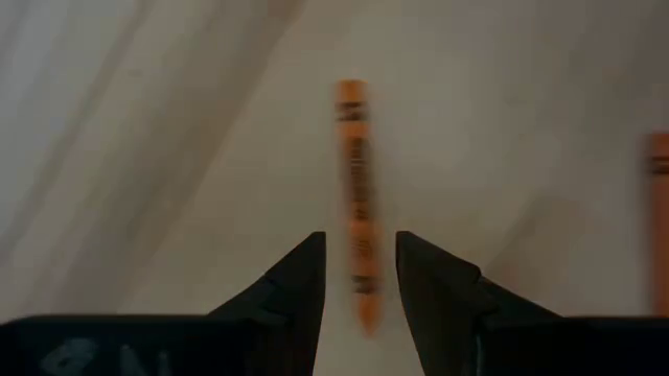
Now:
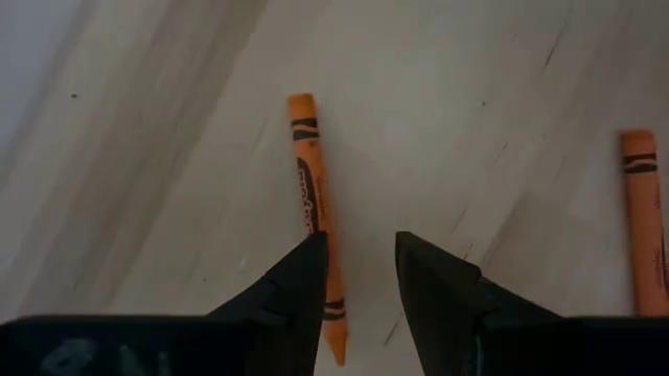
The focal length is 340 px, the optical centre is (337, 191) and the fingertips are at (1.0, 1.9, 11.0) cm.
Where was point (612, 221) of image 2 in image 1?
[635, 221]
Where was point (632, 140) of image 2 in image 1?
[661, 142]
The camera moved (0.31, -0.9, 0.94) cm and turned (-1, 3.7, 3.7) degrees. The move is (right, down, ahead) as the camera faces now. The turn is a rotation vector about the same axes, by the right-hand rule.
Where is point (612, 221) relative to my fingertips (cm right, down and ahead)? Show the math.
In image 1: (635, 221)
Lens distortion: small
Without the rotation = (635, 221) rotated by (1, -3.7, -3.7) degrees = (599, 196)
Shift in y = 196 − 221 = -25 px
Pixels from centre = 196 − 191 = 5 px
Depth = (focal length × move down − pixels from centre × move ahead) / shift = (340 × (-0.9) − 5 × 0.94) / (-25) = (-306 − 4.7) / (-25) = -310.7 / (-25) = 12.4 cm
Right of the camera ≈ 10.2 cm
Down from the camera ≈ 1.1 cm
Offset = (right, down, depth) − fingertips = (10.2, 1.1, 12.4) − (1.0, 1.9, 11.0) = (9.2, -0.8, 1.4) cm
Between the fingers? no
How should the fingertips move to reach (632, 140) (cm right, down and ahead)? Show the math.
In image 1: (661, 142)
Lens distortion: small
Without the rotation = (661, 142) rotated by (1, -3.7, -3.7) degrees = (619, 120)
Shift in y = 120 − 140 = -20 px
Pixels from centre = 120 − 191 = -71 px
Depth = (focal length × move down − pixels from centre × move ahead) / shift = (340 × (-0.9) − (-71) × 0.94) / (-20) = (-306 − (-66.74)) / (-20) = -239.26 / (-20) = 12.0 cm
Right of the camera ≈ 10.6 cm
Down from the camera ≈ -1.8 cm
Offset = (right, down, depth) − fingertips = (10.6, -1.8, 12.0) − (1.0, 1.9, 11.0) = (9.6, -3.7, 1.0) cm
Between the fingers? no
